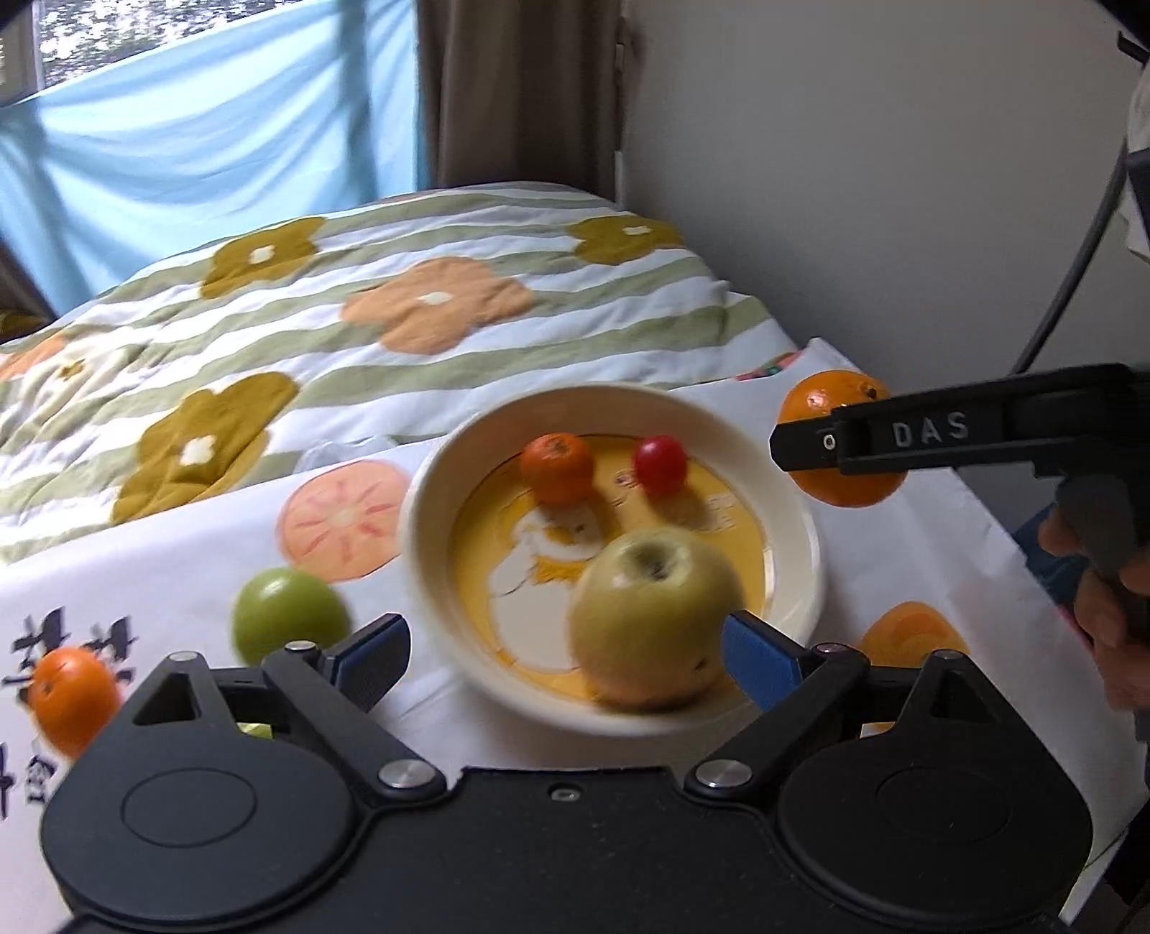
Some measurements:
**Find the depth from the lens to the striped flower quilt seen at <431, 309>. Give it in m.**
Roughly 0.745m.

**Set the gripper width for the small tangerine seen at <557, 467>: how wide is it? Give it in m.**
Looks like 0.037m.

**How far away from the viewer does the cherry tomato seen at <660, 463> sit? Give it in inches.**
The depth is 10.9in.

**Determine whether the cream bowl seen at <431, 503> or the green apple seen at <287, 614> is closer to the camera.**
That would be the green apple.

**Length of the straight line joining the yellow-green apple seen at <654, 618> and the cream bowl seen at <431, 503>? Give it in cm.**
Around 12.6cm.

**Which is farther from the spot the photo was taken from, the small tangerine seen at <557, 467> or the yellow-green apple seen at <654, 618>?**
The small tangerine is more distant.

